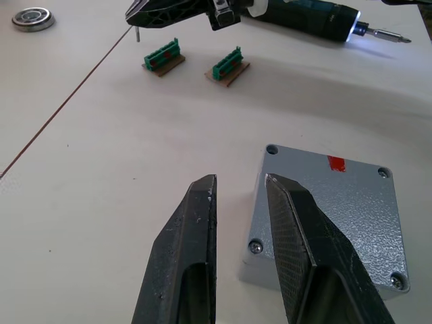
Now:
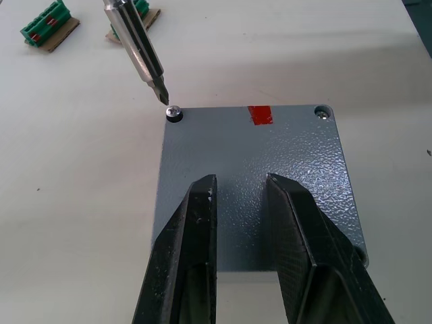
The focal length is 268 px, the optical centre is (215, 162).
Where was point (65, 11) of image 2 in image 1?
[177, 49]
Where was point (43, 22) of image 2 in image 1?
[161, 54]
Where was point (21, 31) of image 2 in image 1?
[145, 57]
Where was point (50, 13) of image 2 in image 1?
[168, 48]
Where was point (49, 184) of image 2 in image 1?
[145, 179]
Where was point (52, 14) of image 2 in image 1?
[169, 50]
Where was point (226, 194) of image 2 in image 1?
hidden
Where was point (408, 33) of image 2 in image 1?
out of view
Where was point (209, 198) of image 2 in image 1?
on the gripper
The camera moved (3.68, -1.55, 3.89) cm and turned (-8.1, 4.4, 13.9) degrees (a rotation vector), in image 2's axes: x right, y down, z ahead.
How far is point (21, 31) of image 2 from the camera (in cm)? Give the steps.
Same point in image 1: (145, 57)
Lens distortion: small
Corrected for the turn = (145, 57) rotated by (8.1, -4.4, -13.9) degrees = (87, 32)
Disparity in x = 87 - 21 = 66 px
Pixels from centre = 87 - 215 = -128 px
Depth = (focal length * move right - pixels from centre * move ahead) / disparity = (268 * 3.68 - (-128) * 3.89) / 66 = (986.24 - (-497.92)) / 66 = 1484.16 / 66 = 22.5 cm
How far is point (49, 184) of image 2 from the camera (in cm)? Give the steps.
Same point in image 1: (145, 179)
Lens distortion: small
Corrected for the turn = (145, 179) rotated by (8.1, -4.4, -13.9) degrees = (125, 161)
Disparity in x = 125 - 49 = 76 px
Pixels from centre = 125 - 215 = -90 px
Depth = (focal length * move right - pixels from centre * move ahead) / disparity = (268 * 3.68 - (-90) * 3.89) / 76 = (986.24 - (-350.1)) / 76 = 1336.34 / 76 = 17.6 cm
